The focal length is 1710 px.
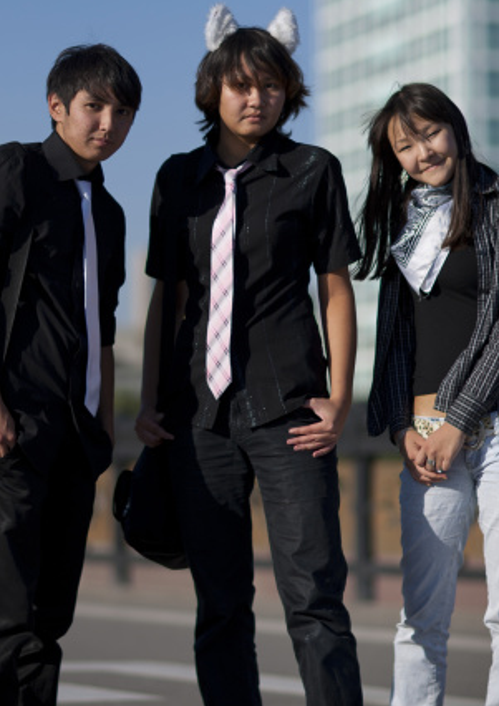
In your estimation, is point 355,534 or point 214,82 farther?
point 355,534

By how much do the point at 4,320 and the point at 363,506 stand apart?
29.9 feet

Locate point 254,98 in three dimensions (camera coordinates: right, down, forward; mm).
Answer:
(14, -721, 4815)

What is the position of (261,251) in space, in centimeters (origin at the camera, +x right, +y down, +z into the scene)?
(3, -29, 479)

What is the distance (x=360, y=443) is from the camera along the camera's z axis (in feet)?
44.4

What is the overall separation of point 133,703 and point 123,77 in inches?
159

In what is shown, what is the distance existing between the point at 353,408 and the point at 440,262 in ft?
27.4

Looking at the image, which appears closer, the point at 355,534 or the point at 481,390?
the point at 481,390

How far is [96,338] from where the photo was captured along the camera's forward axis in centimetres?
482

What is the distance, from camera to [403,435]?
5.05 metres

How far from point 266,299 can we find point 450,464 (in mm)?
720

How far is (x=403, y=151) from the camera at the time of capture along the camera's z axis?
16.8 feet

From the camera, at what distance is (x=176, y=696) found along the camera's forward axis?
27.4 ft

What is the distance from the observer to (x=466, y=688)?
858 cm

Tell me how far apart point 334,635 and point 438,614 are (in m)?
0.51

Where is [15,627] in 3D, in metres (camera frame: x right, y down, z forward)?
(-0.63, 0.74, 4.61)

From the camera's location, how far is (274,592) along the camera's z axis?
14.5 m

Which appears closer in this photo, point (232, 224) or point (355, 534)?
point (232, 224)

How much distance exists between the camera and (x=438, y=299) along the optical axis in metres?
5.09

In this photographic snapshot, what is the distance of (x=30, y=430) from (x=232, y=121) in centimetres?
105

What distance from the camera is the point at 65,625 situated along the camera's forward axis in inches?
189
